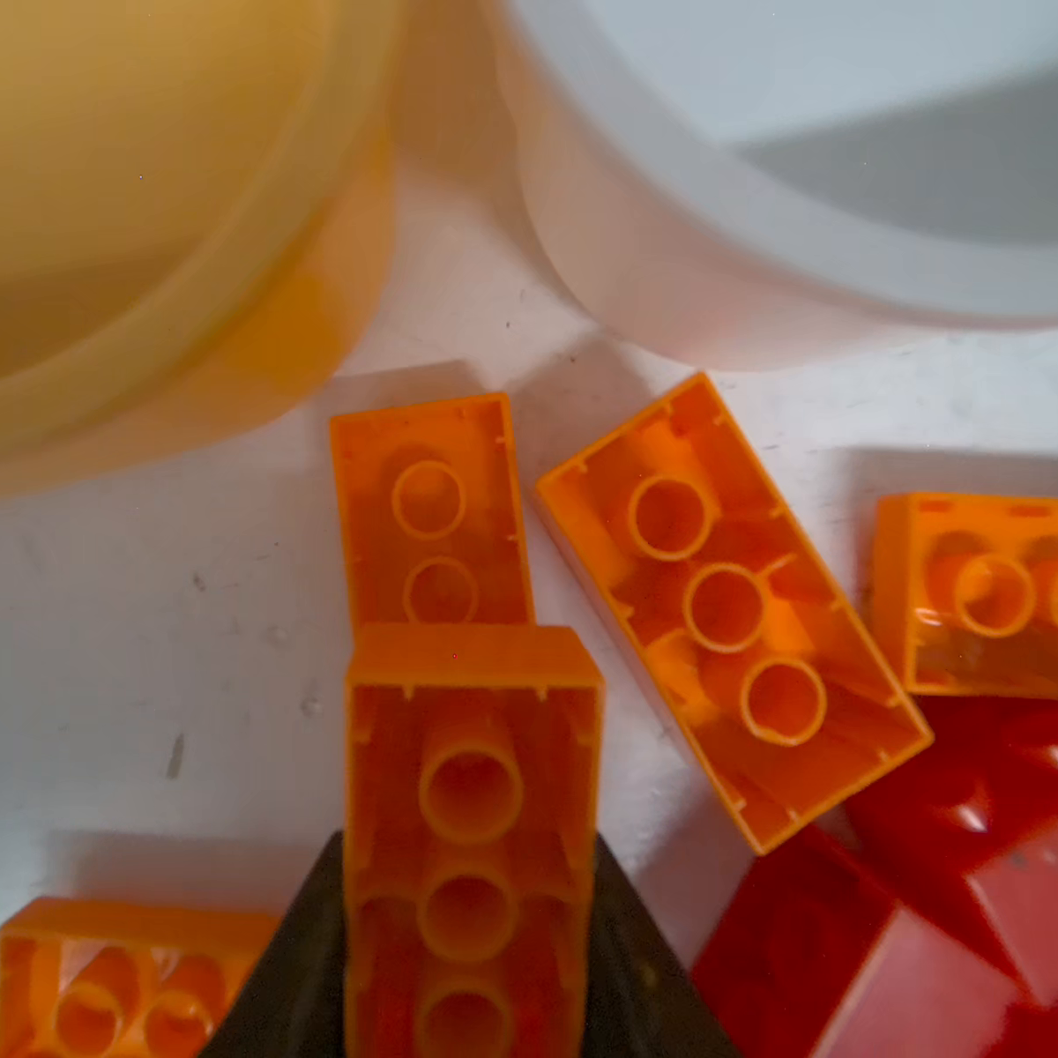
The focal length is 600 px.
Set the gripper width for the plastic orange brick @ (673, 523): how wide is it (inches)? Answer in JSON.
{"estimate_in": 1.3}
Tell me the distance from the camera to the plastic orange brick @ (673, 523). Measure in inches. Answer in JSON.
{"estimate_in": 4.0}
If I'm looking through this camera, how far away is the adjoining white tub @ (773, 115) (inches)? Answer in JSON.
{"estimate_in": 4.5}
